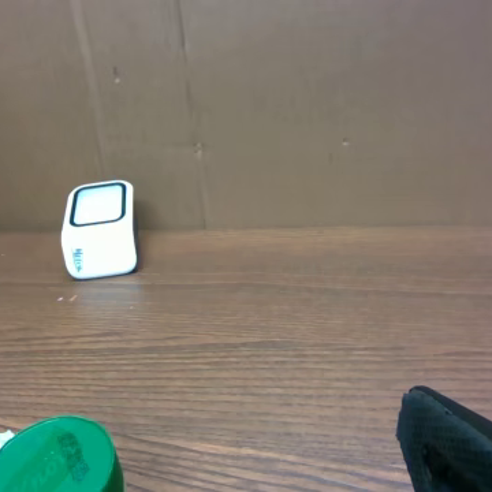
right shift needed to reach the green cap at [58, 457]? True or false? false
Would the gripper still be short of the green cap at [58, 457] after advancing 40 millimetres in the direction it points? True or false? true
